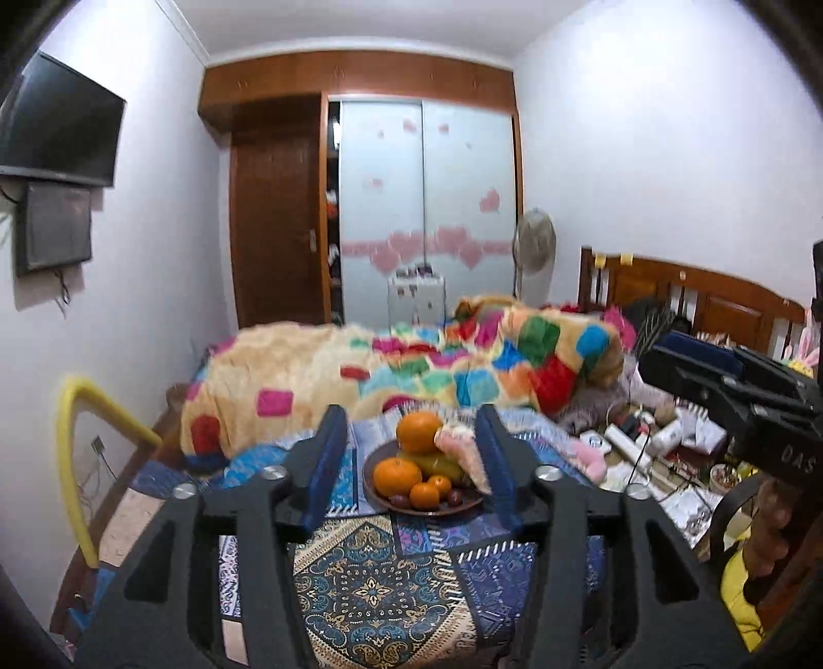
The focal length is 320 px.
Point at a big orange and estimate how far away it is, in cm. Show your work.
Position in the image: (419, 431)
Edges: (396, 427), (434, 435)
Size in pixels = sqrt((434 - 396)^2 + (435 - 427)^2) = 39 px
Actual size: about 5.3 cm
Depth = focal length * actual size / size in pixels = 320 * 5.3 / 39 = 43.5 cm
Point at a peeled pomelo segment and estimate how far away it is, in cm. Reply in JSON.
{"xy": [463, 453], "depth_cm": 37.9}
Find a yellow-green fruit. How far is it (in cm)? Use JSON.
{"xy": [437, 463], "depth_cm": 40.1}
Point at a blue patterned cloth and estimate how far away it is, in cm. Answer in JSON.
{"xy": [371, 581], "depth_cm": 24.9}
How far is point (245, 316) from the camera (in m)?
2.657
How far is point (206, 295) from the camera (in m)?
2.122
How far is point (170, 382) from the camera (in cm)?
146.3
